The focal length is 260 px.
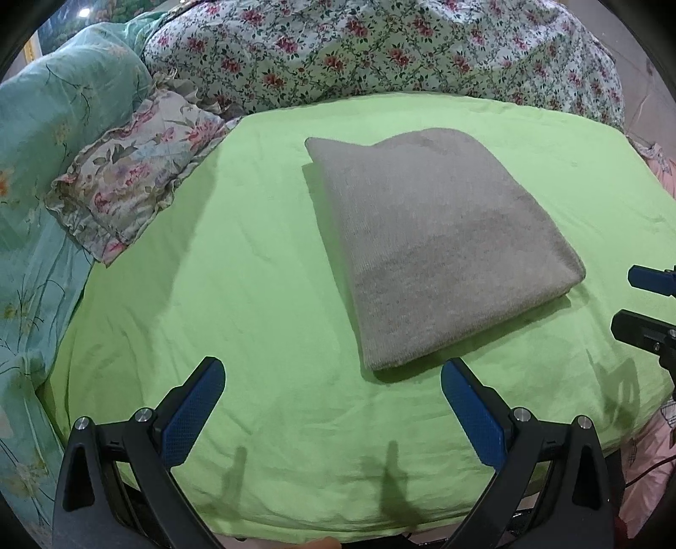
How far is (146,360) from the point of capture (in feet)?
0.76

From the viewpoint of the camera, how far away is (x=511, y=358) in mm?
181

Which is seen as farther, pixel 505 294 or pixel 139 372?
pixel 139 372

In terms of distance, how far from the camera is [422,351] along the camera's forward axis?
177 mm

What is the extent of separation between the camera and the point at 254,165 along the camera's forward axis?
15.92 inches

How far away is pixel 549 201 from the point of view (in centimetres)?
27.6

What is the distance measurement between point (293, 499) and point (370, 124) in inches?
21.16

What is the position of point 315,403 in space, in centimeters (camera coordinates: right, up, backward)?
(-1.4, -9.7, -19.2)

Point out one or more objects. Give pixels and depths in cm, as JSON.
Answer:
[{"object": "green sheet", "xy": [262, 296], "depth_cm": 26.1}]

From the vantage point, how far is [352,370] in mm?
204

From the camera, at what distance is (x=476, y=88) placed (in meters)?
0.43

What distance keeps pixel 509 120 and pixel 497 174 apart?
1.133ft

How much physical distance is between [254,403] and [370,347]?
0.11 m

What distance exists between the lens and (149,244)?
0.36 meters

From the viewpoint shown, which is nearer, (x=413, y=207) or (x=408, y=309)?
(x=408, y=309)

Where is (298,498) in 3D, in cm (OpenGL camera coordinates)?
(-2.7, -16.8, -15.0)

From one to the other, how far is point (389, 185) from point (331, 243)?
0.09m
